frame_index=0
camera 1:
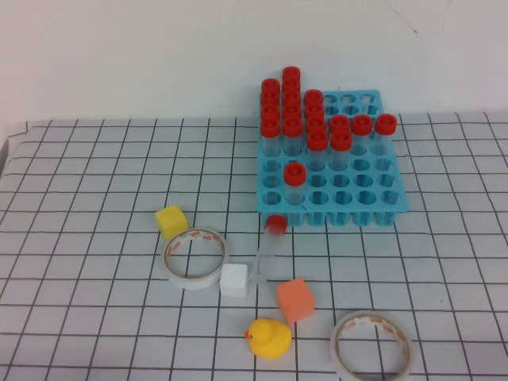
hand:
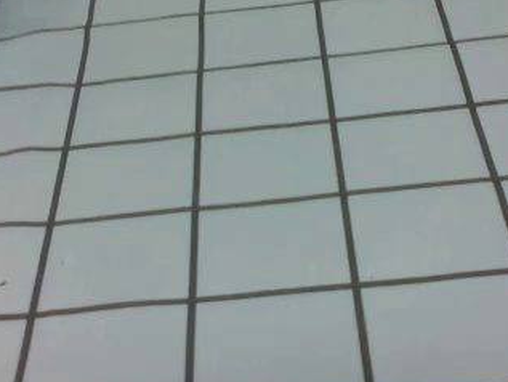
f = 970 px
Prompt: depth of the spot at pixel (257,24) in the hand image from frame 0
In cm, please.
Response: Around 39.3 centimetres

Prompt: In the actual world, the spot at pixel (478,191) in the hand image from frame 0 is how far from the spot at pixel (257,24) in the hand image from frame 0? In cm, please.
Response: Around 12.7 centimetres

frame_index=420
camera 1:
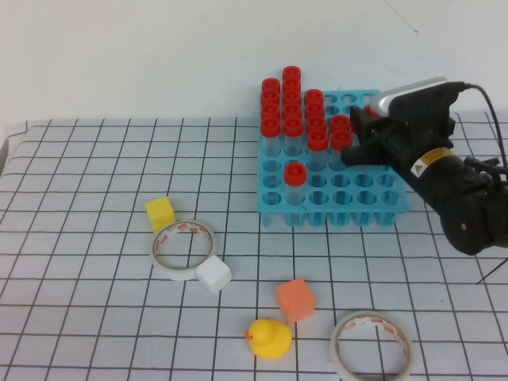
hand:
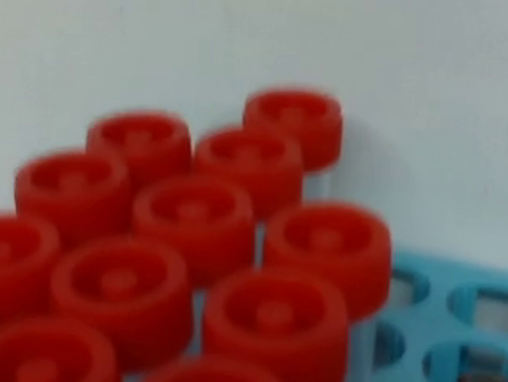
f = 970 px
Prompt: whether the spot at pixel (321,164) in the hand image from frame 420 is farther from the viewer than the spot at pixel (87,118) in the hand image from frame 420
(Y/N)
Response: N

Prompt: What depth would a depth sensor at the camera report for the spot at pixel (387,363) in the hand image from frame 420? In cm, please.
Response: Around 26.8 centimetres

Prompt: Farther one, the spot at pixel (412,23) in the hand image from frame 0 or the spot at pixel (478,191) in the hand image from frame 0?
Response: The spot at pixel (412,23) in the hand image from frame 0

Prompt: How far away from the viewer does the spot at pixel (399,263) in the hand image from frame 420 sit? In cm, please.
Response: Around 29.7 centimetres

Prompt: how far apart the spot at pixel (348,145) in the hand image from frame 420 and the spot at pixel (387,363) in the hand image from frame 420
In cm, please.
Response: Around 6.8 centimetres

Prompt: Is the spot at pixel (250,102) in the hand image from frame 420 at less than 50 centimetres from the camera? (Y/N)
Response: Y

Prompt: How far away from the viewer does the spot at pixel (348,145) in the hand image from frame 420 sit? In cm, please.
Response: Around 29.5 centimetres

